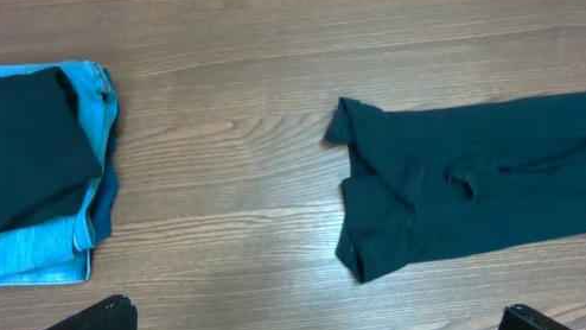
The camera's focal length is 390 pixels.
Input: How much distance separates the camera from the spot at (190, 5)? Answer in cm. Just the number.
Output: 57.6
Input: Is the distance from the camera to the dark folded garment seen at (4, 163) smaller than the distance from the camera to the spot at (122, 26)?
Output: yes
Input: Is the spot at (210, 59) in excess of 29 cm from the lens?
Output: yes
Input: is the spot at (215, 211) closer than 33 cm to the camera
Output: no
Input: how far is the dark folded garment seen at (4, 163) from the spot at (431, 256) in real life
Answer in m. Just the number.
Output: 0.476
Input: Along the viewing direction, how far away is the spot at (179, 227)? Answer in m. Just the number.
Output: 0.490
